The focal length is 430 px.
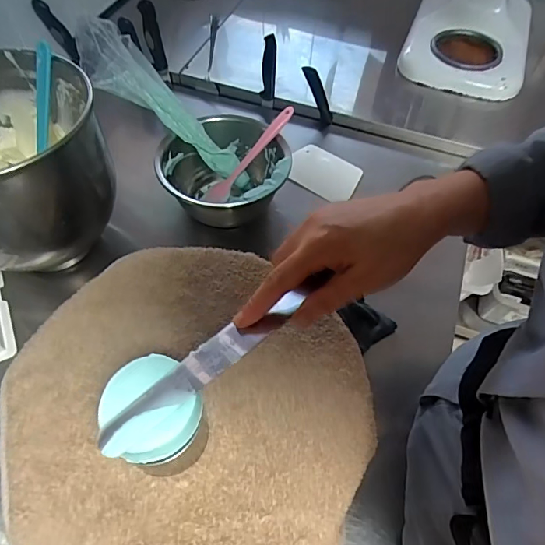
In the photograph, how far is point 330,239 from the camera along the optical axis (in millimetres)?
280

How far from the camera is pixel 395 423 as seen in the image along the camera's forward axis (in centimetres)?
71.8

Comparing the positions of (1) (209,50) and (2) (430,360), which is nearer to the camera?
(2) (430,360)

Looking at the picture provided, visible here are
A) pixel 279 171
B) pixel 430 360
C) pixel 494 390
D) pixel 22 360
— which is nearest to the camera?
pixel 494 390

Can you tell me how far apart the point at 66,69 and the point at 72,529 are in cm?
45.8

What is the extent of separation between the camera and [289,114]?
0.608m

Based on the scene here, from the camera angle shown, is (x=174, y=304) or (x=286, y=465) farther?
(x=174, y=304)

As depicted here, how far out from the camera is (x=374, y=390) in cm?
72.4

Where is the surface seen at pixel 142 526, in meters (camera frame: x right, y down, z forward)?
(-0.092, 0.179, 0.305)

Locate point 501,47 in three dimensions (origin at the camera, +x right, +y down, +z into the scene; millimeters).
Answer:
(430, -423, 821)

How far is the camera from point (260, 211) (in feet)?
2.036

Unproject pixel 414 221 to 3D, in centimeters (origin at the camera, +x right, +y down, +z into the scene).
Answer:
(9.3, -3.3, 28.4)

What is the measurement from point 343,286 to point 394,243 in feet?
0.141

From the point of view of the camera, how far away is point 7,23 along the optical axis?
0.814 m

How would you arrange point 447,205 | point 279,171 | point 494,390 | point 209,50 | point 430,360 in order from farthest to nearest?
point 209,50, point 430,360, point 279,171, point 447,205, point 494,390

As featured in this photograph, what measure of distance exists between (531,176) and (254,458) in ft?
0.932

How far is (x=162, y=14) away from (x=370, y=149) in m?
0.577

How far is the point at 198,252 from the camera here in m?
0.440

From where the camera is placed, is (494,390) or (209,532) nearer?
(494,390)

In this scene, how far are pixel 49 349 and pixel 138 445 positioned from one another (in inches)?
6.50

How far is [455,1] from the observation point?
85.3 centimetres

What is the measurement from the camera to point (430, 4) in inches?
36.58

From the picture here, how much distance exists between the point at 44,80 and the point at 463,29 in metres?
0.758
